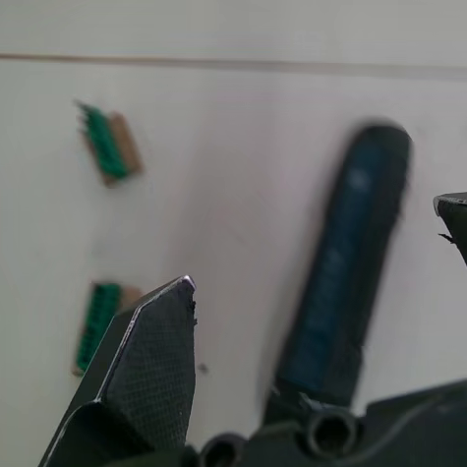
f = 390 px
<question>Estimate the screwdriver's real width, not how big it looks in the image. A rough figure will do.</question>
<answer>The physical width of the screwdriver comes out to 3 cm.</answer>
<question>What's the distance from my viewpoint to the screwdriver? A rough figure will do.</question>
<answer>In this image, the depth of the screwdriver is roughly 18 cm.</answer>
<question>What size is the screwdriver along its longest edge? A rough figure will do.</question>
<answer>Measured end to end, the screwdriver is approximately 14 cm.</answer>
